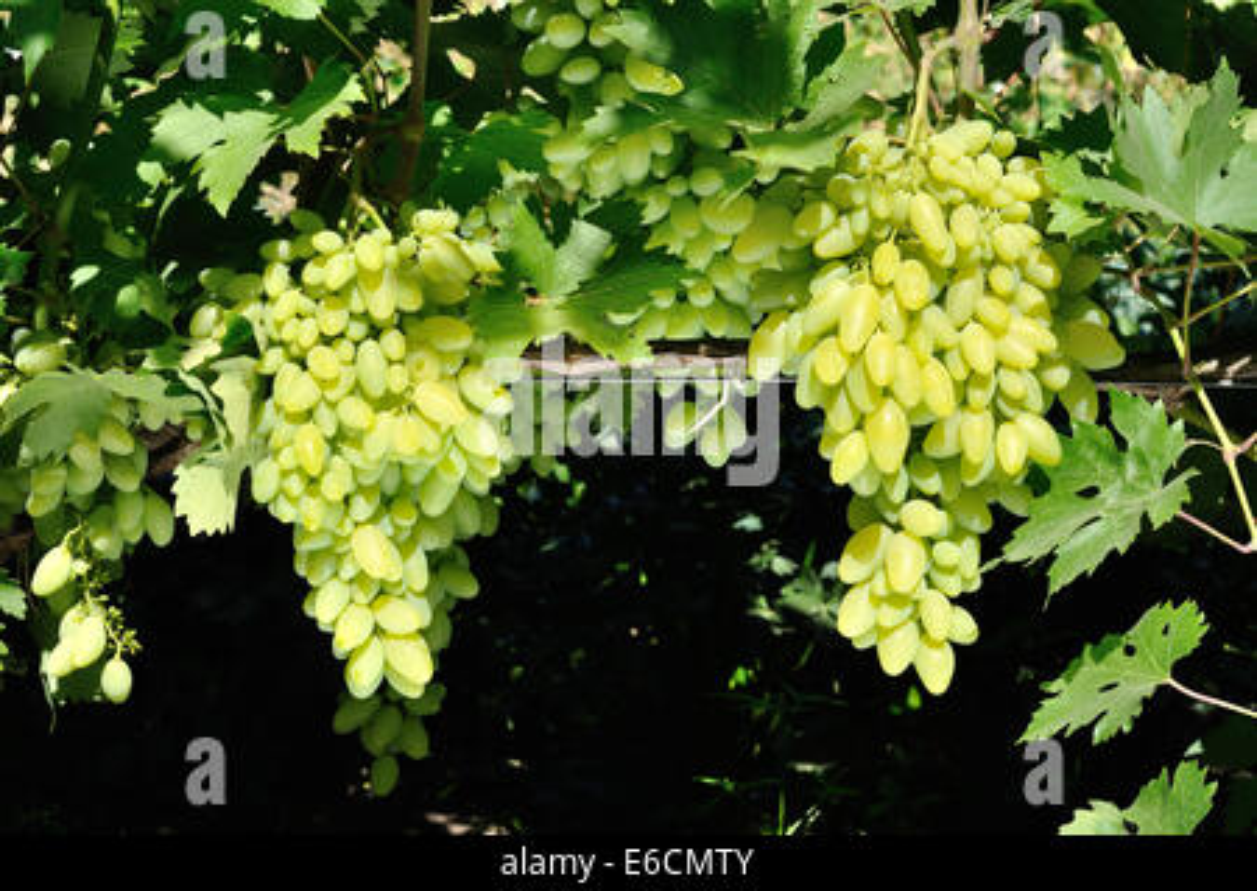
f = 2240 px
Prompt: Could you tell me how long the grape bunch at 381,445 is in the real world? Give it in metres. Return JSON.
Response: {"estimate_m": 0.30}

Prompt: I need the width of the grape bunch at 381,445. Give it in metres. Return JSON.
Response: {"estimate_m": 0.14}

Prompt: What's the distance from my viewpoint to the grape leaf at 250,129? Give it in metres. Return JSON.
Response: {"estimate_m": 1.22}

